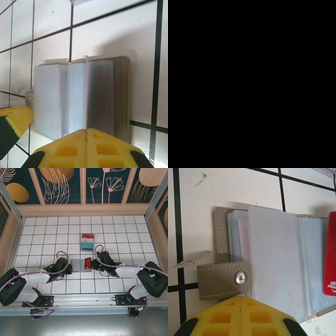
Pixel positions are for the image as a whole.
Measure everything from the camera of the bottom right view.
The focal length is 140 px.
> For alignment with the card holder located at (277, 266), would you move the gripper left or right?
Right.
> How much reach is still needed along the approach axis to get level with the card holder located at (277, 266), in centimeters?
2.8 cm.
